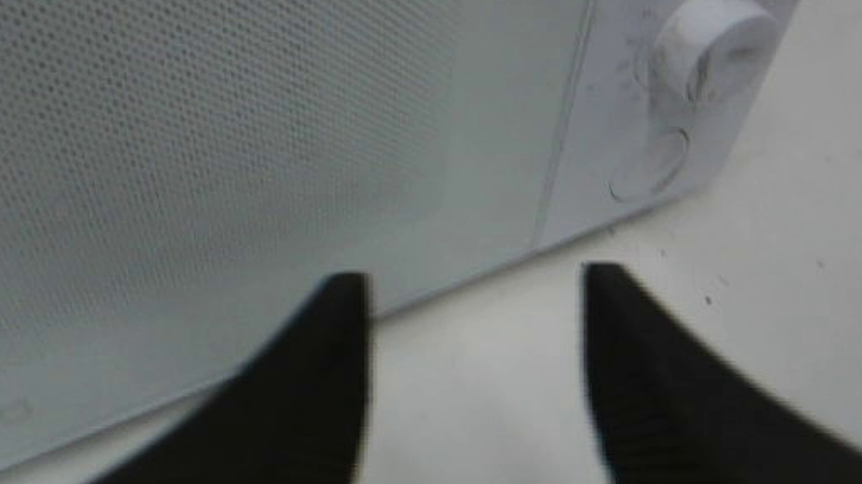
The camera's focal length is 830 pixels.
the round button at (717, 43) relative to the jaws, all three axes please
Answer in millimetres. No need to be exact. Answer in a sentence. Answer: It needs 70 mm to the right, 19 mm up and 128 mm forward.
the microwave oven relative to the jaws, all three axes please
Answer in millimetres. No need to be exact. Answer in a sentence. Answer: It needs 42 mm to the left, 33 mm up and 73 mm forward.
